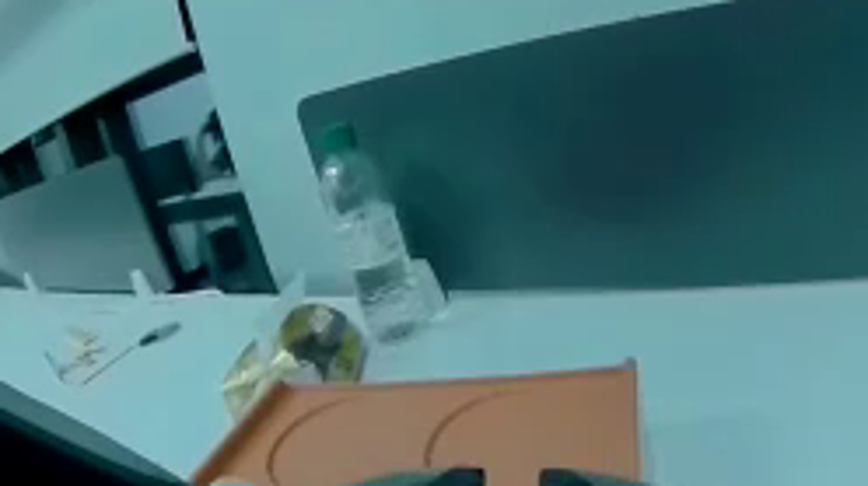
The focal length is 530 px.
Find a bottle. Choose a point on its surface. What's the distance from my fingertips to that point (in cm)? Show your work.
Where the fingertips would meet: at (475, 462), depth ~ 10.7 cm
Bottle: at (351, 183), depth ~ 48.5 cm
Forward = object depth - fingertip depth = 48.5 - 10.7 = 37.8 cm
Right of the fingertips ~ -14.0 cm
Down from the fingertips ~ -8.1 cm
Total distance = sqrt(forward**2 + right**2 + down**2) = sqrt(37.8**2 + (-14.0)**2 + (-8.1)**2) = 41.1 cm
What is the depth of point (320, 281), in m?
1.061
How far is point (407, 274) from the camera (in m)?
0.526
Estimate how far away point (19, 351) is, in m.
0.729
